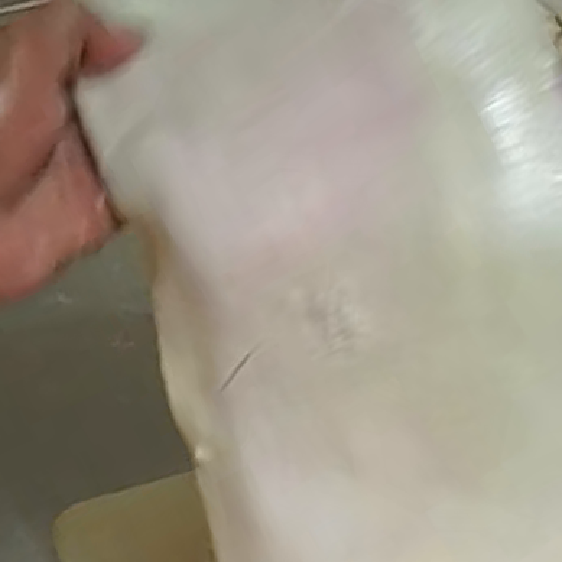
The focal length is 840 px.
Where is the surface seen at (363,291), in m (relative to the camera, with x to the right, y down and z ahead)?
(0.028, 0.004, 0.285)

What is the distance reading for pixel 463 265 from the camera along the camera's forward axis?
28.0 centimetres

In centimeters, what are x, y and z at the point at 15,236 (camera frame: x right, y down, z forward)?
(-8.8, -1.4, 28.7)

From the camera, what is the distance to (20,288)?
0.30m

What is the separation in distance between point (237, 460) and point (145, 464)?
0.36 m

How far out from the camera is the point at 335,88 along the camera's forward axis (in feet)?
0.93

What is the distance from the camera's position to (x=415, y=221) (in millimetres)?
279

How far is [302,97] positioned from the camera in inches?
11.32

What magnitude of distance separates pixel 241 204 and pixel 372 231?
0.148ft

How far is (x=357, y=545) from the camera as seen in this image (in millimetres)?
299

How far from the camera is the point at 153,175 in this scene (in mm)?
304

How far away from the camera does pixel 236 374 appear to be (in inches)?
11.85

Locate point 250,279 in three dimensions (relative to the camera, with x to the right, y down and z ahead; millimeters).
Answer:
(-10, 0, 291)

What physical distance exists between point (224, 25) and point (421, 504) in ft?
0.61

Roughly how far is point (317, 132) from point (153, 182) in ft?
0.20

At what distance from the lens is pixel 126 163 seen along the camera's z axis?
1.014ft
